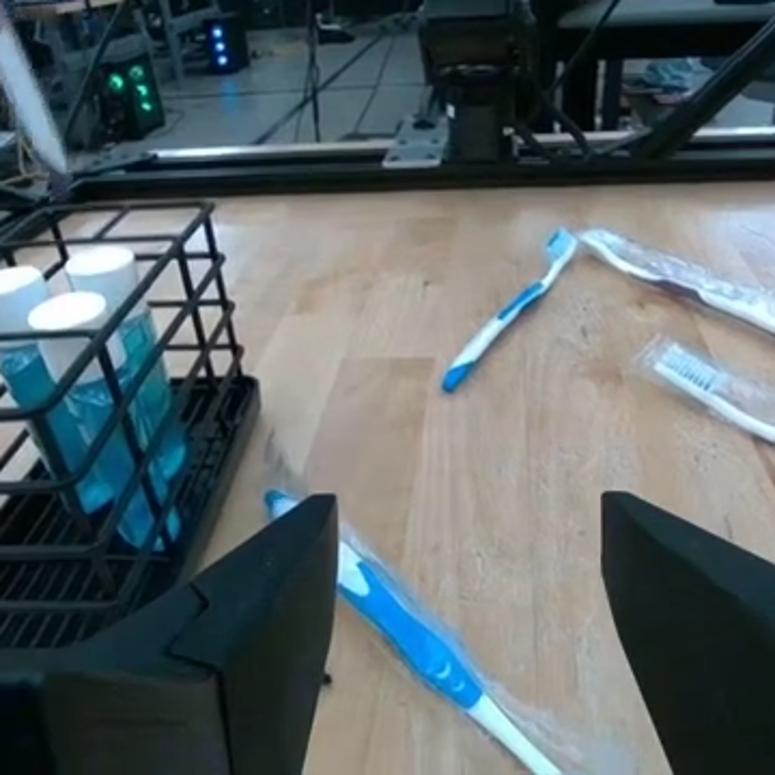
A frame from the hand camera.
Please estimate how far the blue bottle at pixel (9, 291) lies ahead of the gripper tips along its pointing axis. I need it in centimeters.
About 12.1 cm.

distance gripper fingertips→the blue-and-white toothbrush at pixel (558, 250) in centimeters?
About 37.8 cm.

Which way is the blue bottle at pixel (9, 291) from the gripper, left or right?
Left.

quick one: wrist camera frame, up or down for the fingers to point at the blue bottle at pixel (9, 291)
Up.

